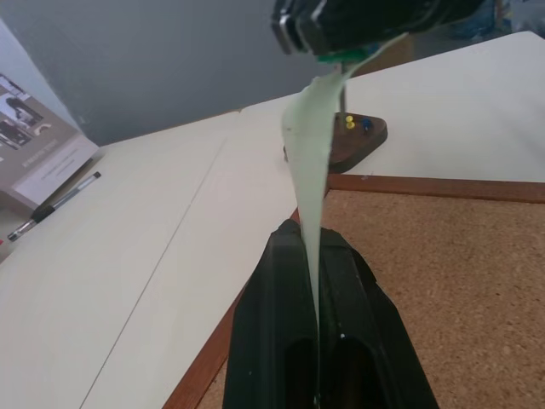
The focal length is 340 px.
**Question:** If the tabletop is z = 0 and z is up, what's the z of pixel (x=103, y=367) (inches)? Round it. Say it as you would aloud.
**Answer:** Zero inches.

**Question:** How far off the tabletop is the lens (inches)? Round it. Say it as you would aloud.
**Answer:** Seven inches.

